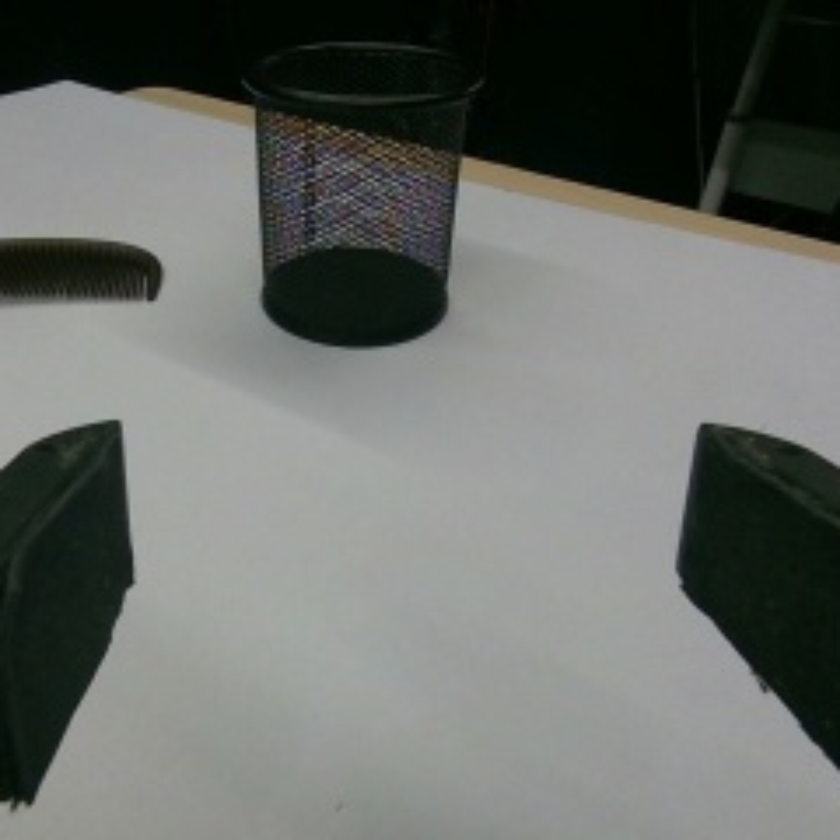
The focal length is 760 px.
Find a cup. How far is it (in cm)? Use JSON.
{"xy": [362, 103], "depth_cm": 24.9}
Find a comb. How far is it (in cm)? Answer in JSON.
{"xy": [96, 271], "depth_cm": 35.3}
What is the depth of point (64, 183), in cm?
44.6
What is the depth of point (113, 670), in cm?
19.0
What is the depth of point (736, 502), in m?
0.08
